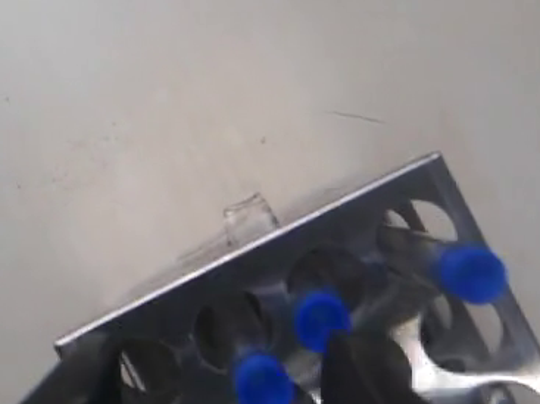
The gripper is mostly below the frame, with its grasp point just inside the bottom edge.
The blue cap at (322, 315) — depth? Answer in a sentence. Answer: It's roughly 15.3cm from the lens.
so is the blue cap at (322, 315) left of the tool tip or what
Return a boolean. Answer: false
